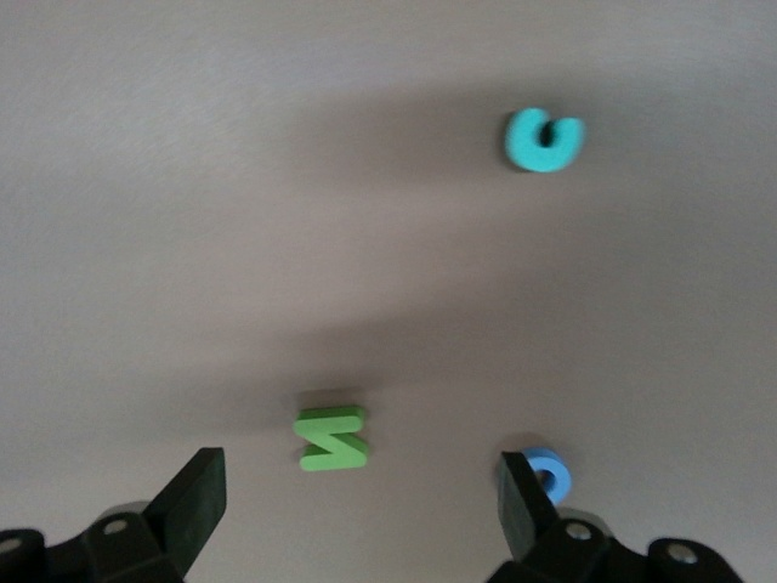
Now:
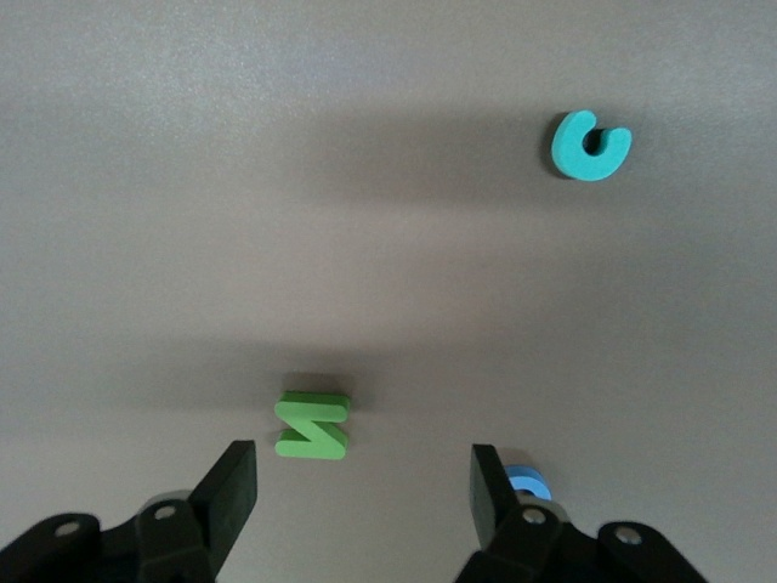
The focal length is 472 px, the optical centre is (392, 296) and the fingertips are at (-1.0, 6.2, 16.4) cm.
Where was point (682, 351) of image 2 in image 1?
[671, 316]
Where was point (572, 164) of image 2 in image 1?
[529, 159]
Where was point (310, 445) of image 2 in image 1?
[333, 457]
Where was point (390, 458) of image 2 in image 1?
[410, 459]
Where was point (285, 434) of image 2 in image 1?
[308, 450]
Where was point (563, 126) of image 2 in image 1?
[514, 125]
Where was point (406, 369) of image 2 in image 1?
[410, 373]
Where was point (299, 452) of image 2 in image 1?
[323, 465]
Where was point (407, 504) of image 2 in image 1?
[434, 501]
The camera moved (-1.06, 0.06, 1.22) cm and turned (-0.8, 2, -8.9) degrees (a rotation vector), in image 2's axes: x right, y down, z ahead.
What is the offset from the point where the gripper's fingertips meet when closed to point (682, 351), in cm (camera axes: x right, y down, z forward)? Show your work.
In image 1: (671, 316)
Lens distortion: small
Without the rotation = (671, 316) rotated by (0.8, -2, 8.9) degrees = (643, 350)
Shift in x = 643 - 682 = -39 px
Pixels from centre = 643 - 392 = 251 px
Depth = (focal length * move right - pixels from centre * move ahead) / shift = (472 * (-1.06) - 251 * 1.22) / (-39) = (-500.32 - 306.22) / (-39) = -806.54 / (-39) = 20.7 cm
Right of the camera ≈ 12.9 cm
Down from the camera ≈ 2.4 cm
Offset = (right, down, depth) - fingertips = (12.9, 2.4, 20.7) - (-1.0, 6.2, 16.4) = (13.9, -3.8, 4.3) cm
Between the fingers? no
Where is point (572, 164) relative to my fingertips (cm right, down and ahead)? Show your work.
In image 1: (529, 159)
Lens distortion: small
Without the rotation = (529, 159) rotated by (0.8, -2, 8.9) degrees = (532, 175)
Shift in x = 532 - 572 = -40 px
Pixels from centre = 532 - 392 = 140 px
Depth = (focal length * move right - pixels from centre * move ahead) / shift = (472 * (-1.06) - 140 * 1.22) / (-40) = (-500.32 - 170.8) / (-40) = -671.12 / (-40) = 16.8 cm
Right of the camera = (x - centre x) * depth / focal length = (572 - 392) * 16.8 / 472 = 6.4 cm
Down from the camera = (y - centre y) * depth / focal length = (164 - 296) * 16.8 / 472 = -4.7 cm
Offset = (right, down, depth) - fingertips = (6.4, -4.7, 16.8) - (-1.0, 6.2, 16.4) = (7.4, -10.9, 0.4) cm
Between the fingers? no
